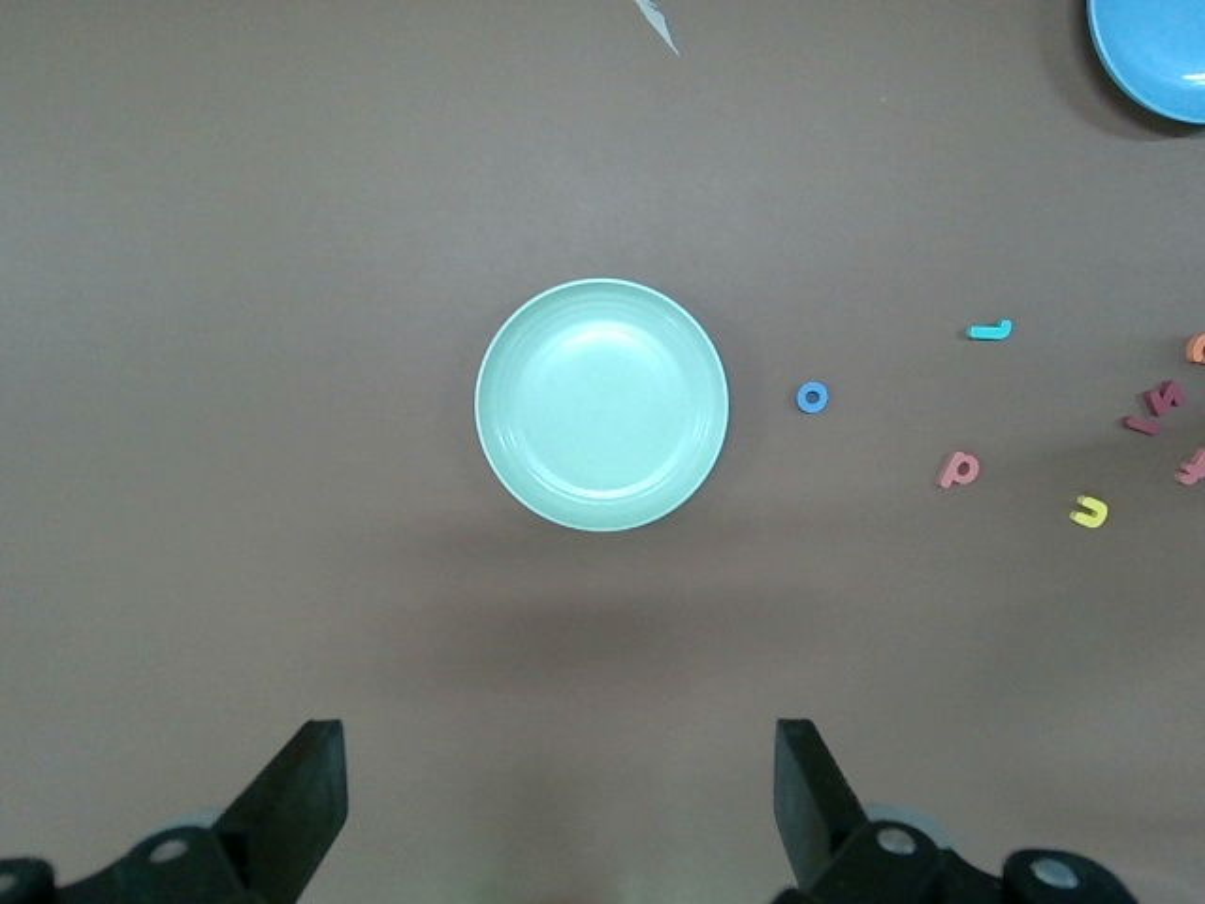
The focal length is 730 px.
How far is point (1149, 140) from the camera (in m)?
0.560
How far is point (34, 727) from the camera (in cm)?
63.3
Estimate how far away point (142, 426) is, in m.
0.594
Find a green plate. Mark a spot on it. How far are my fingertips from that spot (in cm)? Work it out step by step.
Where the fingertips would meet: pixel (562, 736), depth ~ 16.4 cm
Green plate: pixel (599, 381), depth ~ 58.2 cm
Ahead = object depth - fingertip depth = 58.2 - 16.4 = 41.8 cm
Right of the fingertips ~ 0.3 cm
Down from the fingertips ~ -12.5 cm
Distance = sqrt(ahead**2 + right**2 + down**2) = sqrt(41.8**2 + 0.3**2 + (-12.5)**2) = 43.6 cm
